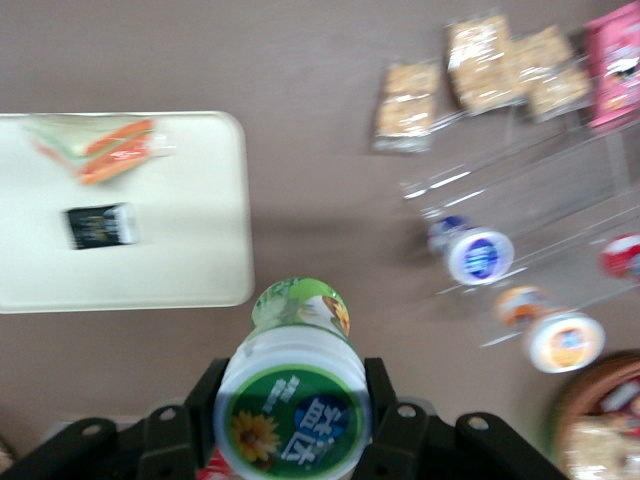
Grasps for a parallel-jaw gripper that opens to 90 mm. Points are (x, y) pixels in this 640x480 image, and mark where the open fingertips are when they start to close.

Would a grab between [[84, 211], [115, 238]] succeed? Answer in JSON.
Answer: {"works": false, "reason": "too_narrow"}

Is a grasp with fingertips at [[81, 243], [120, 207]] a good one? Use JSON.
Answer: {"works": false, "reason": "too_narrow"}

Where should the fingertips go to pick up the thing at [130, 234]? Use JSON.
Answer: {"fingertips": [[88, 197], [112, 252]]}

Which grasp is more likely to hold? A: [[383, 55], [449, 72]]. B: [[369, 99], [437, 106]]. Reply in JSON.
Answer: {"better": "B", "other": "slips"}

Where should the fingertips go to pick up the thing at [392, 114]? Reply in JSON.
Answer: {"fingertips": [[372, 98], [433, 112]]}

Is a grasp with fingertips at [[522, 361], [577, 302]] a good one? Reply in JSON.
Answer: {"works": true}

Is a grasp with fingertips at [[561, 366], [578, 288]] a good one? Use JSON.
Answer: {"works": true}

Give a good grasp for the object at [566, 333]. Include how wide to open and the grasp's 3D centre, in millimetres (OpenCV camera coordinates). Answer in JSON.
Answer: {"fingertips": [[515, 360], [578, 297]], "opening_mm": 84, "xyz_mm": [213, 86, 367]}

